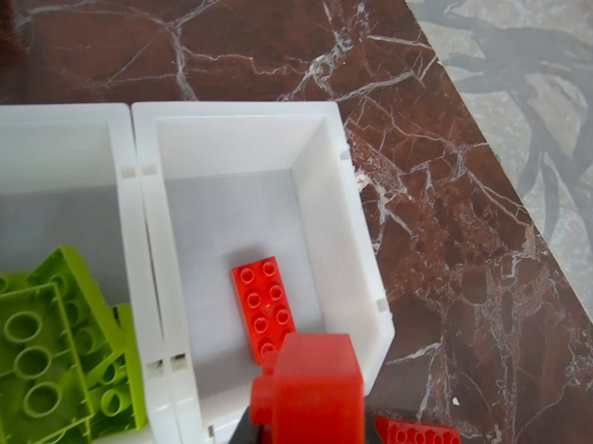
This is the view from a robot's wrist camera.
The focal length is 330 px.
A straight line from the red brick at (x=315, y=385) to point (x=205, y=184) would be 20.5 cm long.
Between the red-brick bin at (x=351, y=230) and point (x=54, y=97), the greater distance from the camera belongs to point (x=54, y=97).
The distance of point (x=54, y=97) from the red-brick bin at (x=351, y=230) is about 22.4 cm.
